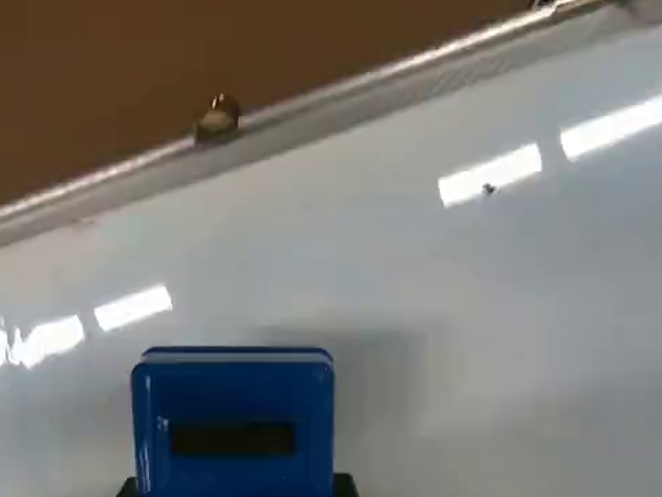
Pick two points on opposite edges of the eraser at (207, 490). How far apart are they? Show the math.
Actual span: about 4.6 cm
Edge pixels: (139, 490), (331, 490)
Apparent span = 331 - 139 = 192 px
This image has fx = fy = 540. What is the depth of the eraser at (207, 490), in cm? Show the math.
Distance from the camera = focal length * actual span / apparent span = 540 * 4.6 / 192 = 12.9 cm
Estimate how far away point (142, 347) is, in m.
0.199
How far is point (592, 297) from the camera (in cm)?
17.0
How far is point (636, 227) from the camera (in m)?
0.167
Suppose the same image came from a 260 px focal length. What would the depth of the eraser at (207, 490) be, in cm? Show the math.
Distance from the camera = focal length * actual span / apparent span = 260 * 4.6 / 192 = 6.2 cm
